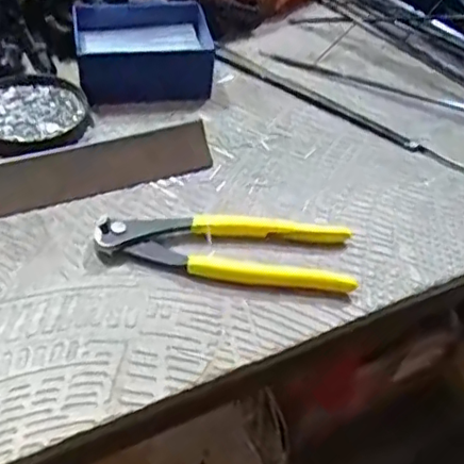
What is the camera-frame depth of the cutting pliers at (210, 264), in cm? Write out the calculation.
Edges: (100, 251), (353, 276)
True size across the view: about 16.4 cm
Apparent size = sqrt((353 - 100)^2 + (276 - 251)^2) = 254 px
Focal length: about 640 px
Depth = focal length * true size / apparent size = 640 * 16.4 / 254 = 41.3 cm
